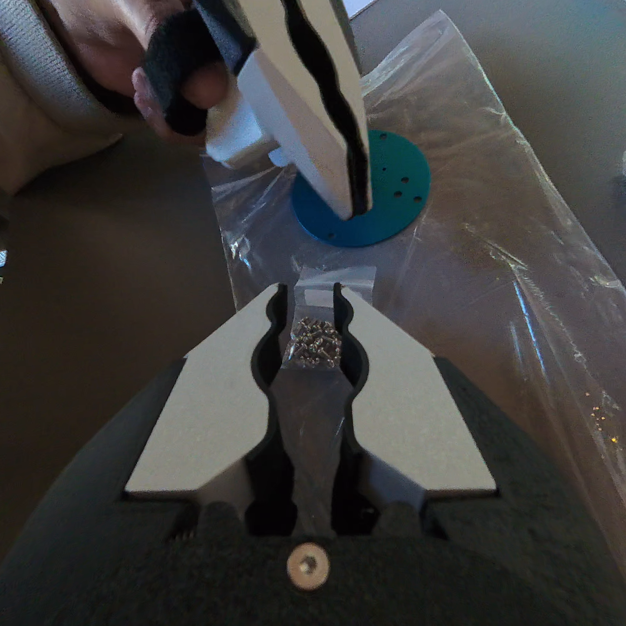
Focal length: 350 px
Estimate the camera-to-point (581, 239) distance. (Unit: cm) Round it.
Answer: 16
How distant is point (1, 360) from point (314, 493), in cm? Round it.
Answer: 22
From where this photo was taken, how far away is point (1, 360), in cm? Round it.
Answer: 23
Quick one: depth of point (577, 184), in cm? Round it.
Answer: 17
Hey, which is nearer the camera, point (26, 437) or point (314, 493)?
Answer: point (314, 493)
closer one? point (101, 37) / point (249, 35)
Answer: point (249, 35)
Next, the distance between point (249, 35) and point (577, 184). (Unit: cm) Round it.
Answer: 16
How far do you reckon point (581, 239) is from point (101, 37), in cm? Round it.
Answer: 26
